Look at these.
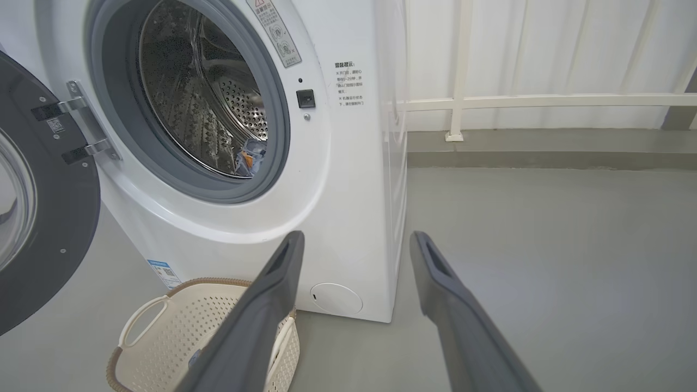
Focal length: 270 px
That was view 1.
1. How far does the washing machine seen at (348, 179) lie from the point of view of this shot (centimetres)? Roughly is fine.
36cm
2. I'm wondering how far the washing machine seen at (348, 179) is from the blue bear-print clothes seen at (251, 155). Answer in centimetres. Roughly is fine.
29cm
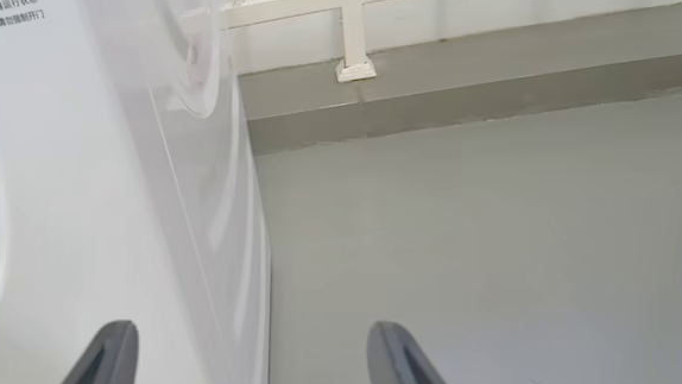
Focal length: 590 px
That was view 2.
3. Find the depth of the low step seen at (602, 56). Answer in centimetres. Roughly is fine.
108cm
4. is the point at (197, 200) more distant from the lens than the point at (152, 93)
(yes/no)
Yes
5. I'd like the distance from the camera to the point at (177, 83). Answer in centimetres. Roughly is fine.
36cm
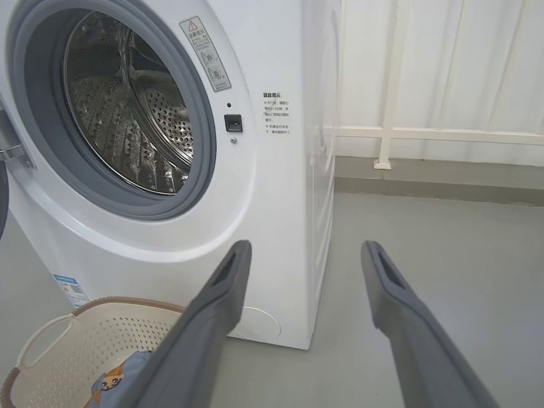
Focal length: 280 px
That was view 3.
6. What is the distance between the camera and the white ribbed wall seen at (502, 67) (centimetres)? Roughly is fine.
86cm
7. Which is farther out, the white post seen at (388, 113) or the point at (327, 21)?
The white post seen at (388, 113)
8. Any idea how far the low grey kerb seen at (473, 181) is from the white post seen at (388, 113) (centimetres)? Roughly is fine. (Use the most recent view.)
42cm
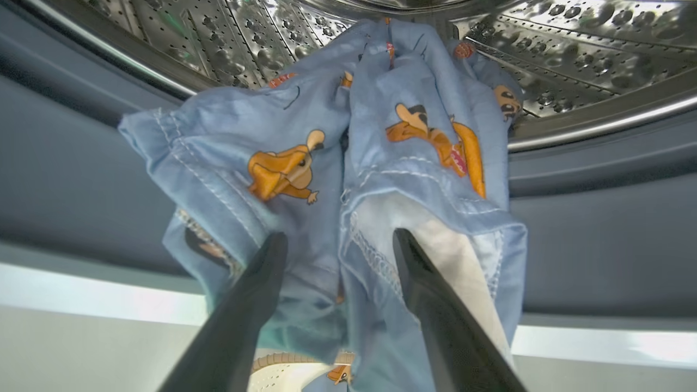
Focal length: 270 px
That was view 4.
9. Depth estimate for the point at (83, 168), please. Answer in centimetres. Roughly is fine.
10cm
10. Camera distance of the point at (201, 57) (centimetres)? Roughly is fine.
23cm
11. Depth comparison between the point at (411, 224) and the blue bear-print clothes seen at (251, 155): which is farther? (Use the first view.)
The point at (411, 224)
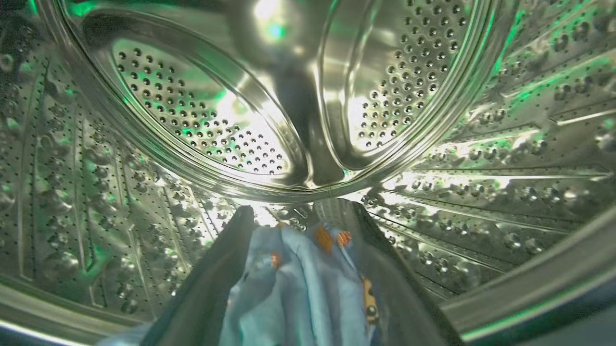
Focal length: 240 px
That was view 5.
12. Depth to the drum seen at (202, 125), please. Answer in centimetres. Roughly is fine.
36cm
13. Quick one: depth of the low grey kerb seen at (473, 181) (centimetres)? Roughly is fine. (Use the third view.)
97cm
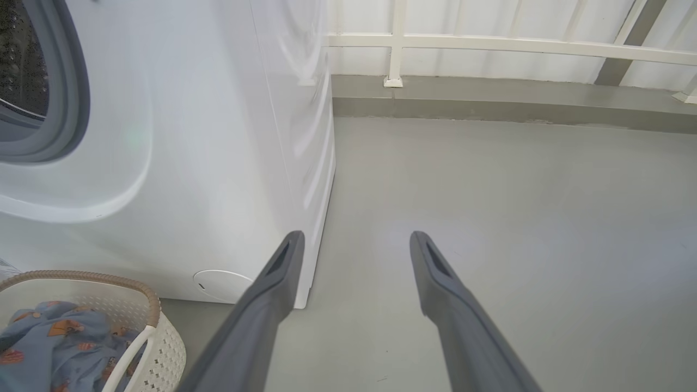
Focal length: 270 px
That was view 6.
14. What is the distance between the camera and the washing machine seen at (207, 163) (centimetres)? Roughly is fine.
24cm
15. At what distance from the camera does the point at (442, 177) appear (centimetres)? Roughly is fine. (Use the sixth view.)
71cm
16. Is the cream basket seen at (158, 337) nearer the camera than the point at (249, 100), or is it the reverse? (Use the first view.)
The cream basket seen at (158, 337)
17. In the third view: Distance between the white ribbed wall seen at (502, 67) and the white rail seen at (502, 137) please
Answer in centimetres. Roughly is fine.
25cm
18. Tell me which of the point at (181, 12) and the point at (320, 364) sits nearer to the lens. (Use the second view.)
The point at (181, 12)
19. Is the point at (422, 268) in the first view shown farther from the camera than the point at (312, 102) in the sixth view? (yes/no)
No
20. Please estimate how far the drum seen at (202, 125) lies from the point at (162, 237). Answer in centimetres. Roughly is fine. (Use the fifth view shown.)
17cm
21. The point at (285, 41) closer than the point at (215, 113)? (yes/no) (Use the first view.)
Yes
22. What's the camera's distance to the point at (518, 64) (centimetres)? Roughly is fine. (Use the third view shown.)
84cm
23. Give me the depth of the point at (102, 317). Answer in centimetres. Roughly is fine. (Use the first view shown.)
64cm
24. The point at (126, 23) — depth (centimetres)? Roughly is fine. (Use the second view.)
28cm
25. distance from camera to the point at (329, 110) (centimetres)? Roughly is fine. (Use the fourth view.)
11cm
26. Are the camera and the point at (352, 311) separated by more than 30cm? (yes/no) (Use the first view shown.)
Yes
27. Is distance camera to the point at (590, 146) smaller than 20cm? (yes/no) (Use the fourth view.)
Yes
